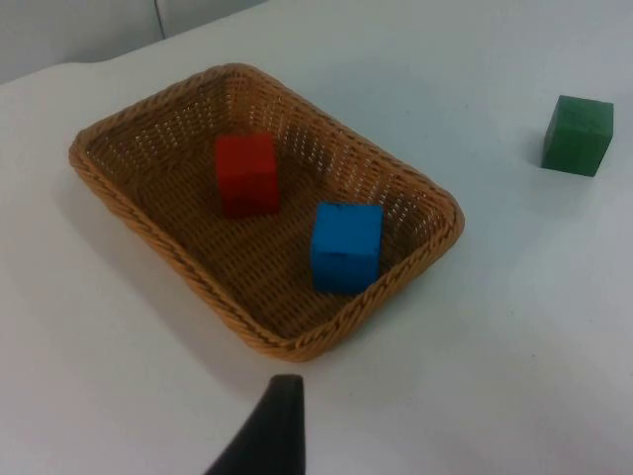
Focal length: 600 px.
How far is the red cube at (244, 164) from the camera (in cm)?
50.2
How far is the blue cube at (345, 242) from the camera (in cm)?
45.8
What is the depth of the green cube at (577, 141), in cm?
54.3
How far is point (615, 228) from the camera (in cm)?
52.5
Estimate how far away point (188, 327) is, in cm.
46.4
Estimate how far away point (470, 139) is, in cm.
60.4
